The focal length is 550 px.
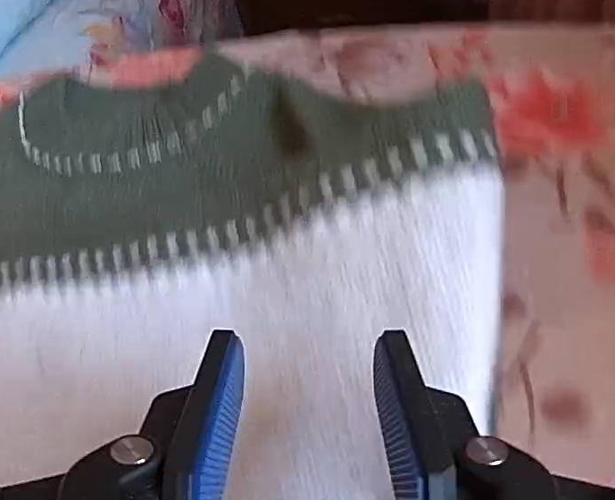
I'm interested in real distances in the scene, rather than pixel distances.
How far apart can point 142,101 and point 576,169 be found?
214 mm

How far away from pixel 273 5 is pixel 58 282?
4.062 ft

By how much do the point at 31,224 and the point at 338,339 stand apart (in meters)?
0.159

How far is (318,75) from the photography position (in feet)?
0.912

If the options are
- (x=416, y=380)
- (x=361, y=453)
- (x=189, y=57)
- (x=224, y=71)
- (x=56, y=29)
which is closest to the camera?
(x=416, y=380)

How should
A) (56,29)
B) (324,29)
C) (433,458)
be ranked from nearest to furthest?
1. (433,458)
2. (56,29)
3. (324,29)

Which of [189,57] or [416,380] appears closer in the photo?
[416,380]

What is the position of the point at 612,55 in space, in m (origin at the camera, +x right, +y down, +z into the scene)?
(0.170, -0.104, 0.256)

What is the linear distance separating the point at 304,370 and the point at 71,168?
16.3 centimetres

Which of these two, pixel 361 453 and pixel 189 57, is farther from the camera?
pixel 189 57

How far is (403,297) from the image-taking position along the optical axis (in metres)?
0.160

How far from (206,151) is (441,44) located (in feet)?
0.475

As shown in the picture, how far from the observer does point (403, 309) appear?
158 mm

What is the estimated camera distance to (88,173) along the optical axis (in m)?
0.245

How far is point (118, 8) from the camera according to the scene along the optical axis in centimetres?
89.2

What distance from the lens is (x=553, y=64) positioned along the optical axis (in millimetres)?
257

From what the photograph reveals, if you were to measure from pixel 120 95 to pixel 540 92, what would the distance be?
0.221 metres

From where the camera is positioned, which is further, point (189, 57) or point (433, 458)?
point (189, 57)

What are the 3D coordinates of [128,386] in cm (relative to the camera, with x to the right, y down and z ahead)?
(-6.1, 4.8, 17.8)

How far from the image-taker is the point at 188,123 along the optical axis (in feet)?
0.809

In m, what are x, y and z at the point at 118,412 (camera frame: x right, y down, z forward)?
(-0.063, 0.056, 0.172)

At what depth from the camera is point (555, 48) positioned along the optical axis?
0.265 metres

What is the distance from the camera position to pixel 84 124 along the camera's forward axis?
269mm
